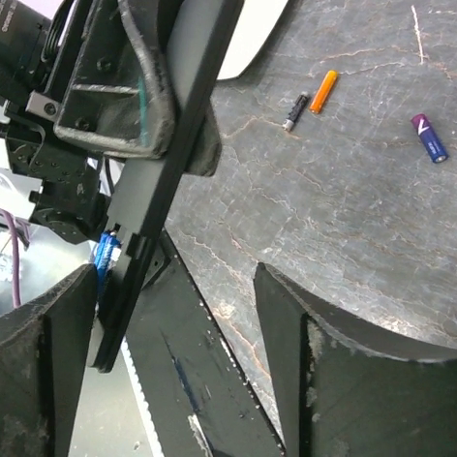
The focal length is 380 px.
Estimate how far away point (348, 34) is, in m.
0.38
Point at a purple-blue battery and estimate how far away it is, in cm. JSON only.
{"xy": [430, 139], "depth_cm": 28.0}
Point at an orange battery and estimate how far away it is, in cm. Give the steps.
Location: (331, 76)
Endpoints: (313, 112), (334, 71)
Apparent size = sqrt((334 - 313)^2 + (112 - 71)^2) = 46 px
Physical size ≈ 4.6 cm
Depth = focal length * physical size / apparent size = 380 * 4.6 / 46 = 38.0 cm
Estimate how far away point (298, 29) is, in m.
0.43
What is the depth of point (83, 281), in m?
0.13
